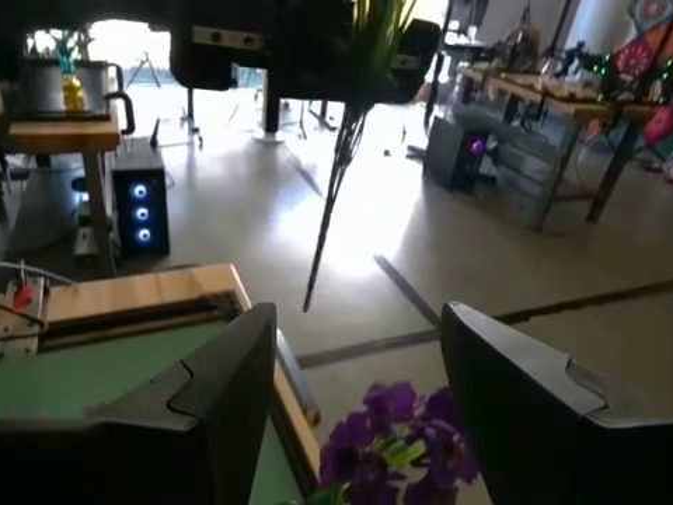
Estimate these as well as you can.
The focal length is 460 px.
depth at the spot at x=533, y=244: 2.95 m.
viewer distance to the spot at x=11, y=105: 0.46 m.
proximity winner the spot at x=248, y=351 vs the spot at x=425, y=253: The spot at x=248, y=351.
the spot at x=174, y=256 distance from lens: 2.34 m.
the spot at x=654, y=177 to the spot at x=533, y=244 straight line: 2.37 m.
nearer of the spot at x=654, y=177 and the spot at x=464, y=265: The spot at x=464, y=265.
